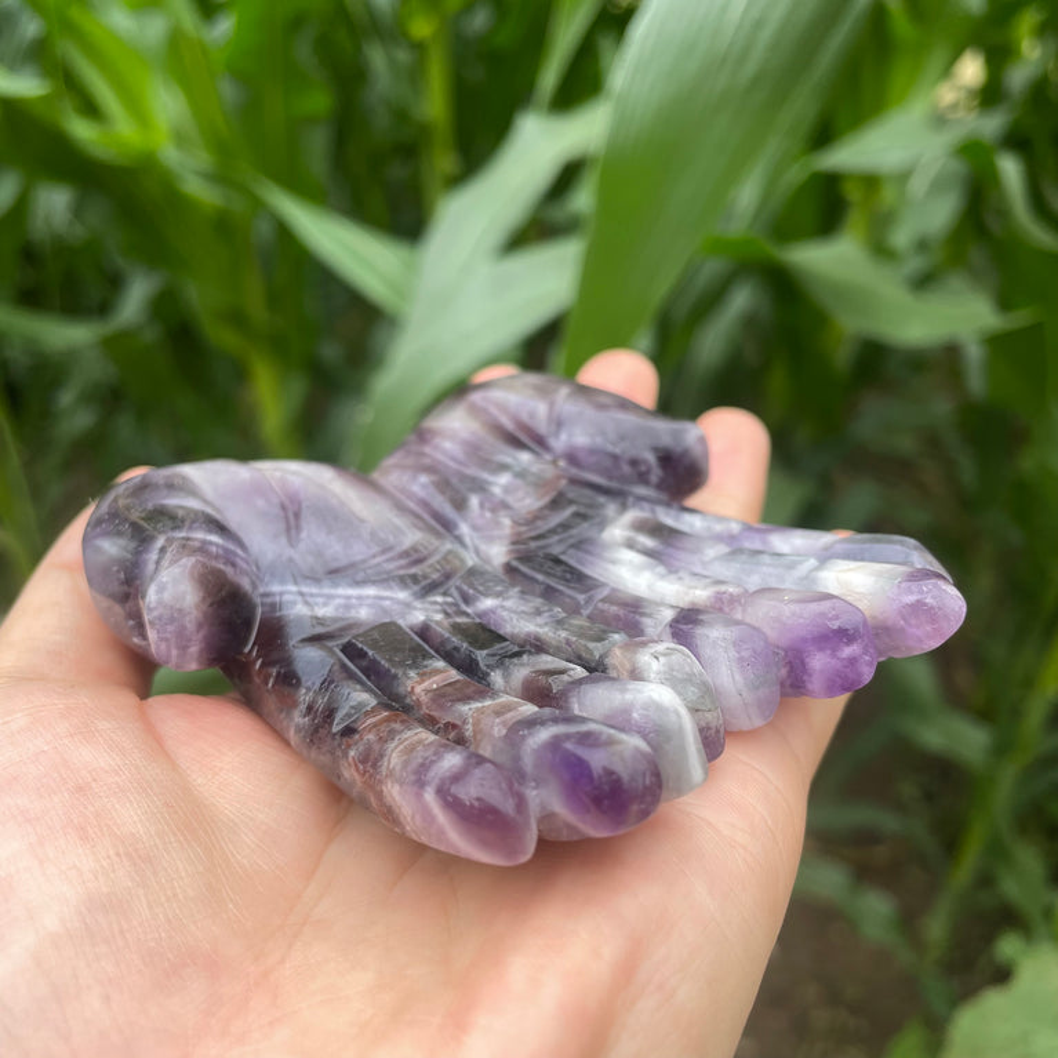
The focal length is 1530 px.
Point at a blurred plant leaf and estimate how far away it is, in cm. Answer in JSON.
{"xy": [479, 272], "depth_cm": 54.3}
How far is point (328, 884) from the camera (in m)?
0.385
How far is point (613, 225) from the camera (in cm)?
47.1
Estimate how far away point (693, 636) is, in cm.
39.3
